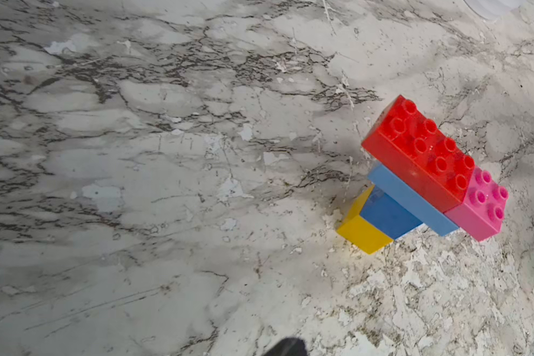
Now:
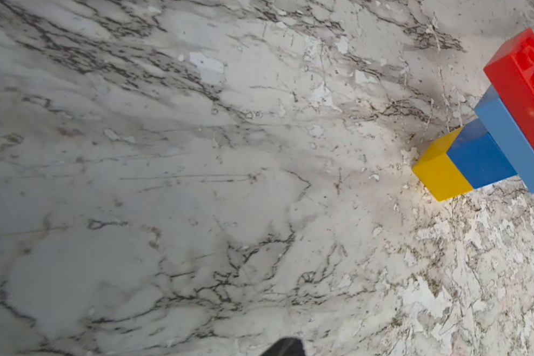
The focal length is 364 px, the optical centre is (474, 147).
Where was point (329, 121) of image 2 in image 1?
[241, 211]
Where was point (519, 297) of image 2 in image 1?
[468, 322]
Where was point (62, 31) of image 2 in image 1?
out of view
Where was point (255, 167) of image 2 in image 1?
[167, 277]
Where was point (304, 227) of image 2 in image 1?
[226, 319]
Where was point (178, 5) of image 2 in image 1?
[63, 145]
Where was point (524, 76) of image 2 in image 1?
[394, 145]
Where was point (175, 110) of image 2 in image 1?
[74, 247]
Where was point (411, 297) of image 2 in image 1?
[350, 355]
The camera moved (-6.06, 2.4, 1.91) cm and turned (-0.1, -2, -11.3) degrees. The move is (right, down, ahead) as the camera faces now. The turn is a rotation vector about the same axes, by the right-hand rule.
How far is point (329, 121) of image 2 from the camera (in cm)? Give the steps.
Same point in image 1: (241, 211)
Lens distortion: small
With the camera's turn undone = (241, 211) rotated by (0.1, 2, 11.3) degrees = (251, 164)
Disparity in x = 251 - 329 = -78 px
Pixels from centre = 251 - 474 = -223 px
Depth = (focal length * move right - pixels from centre * move ahead) / disparity = (364 * (-6.06) - (-223) * 1.91) / (-78) = (-2205.84 - (-425.93)) / (-78) = -1779.91 / (-78) = 22.8 cm
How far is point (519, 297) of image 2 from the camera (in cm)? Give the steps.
Same point in image 1: (468, 322)
Lens distortion: small, but non-square pixels can throw off triangulation
Depth by eye ~ 30.6 cm
